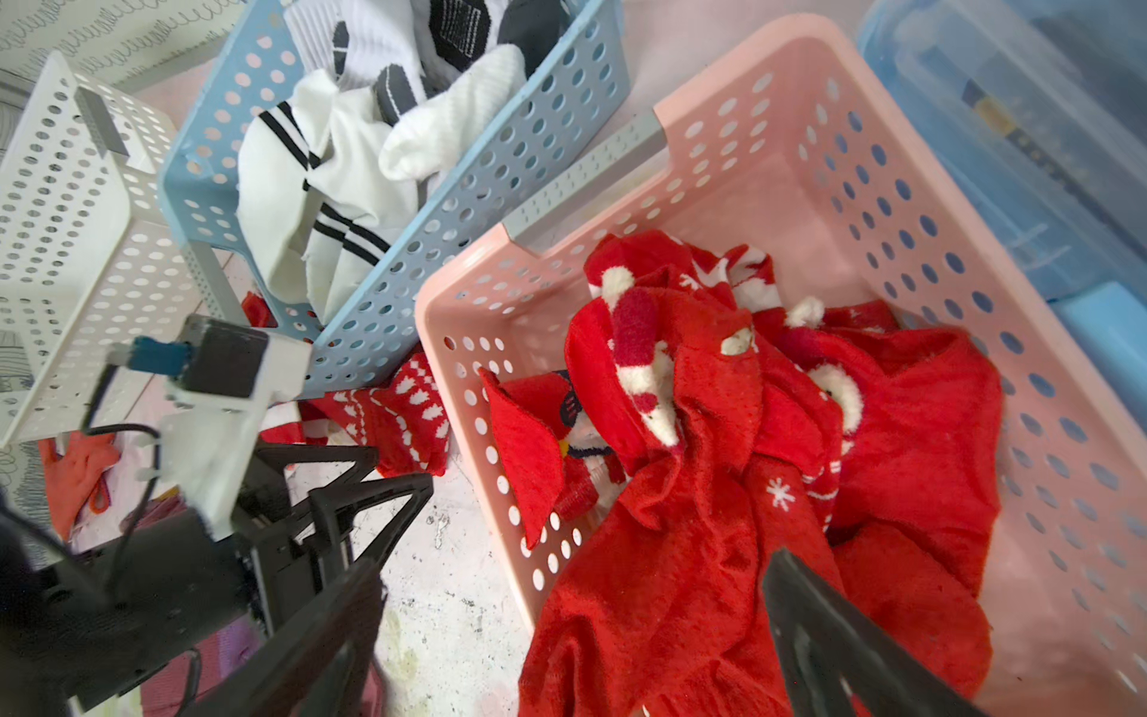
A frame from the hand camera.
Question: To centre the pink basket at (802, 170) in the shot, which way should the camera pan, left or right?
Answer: right

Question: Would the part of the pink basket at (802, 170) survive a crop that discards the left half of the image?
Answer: yes

